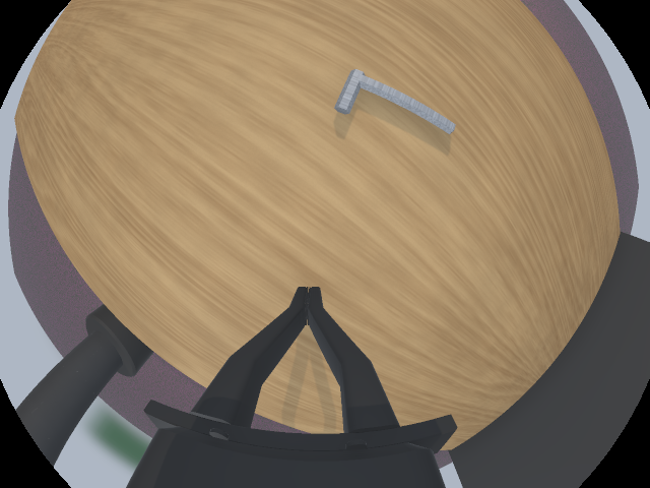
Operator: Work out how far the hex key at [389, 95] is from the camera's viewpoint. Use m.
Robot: 0.103 m
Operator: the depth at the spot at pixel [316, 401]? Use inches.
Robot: 6.9 in
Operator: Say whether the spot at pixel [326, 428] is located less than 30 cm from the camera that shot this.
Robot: yes
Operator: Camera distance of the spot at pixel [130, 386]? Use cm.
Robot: 125.7 cm
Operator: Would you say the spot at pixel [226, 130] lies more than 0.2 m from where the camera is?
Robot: no
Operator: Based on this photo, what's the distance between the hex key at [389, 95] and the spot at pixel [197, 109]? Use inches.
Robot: 4.8 in
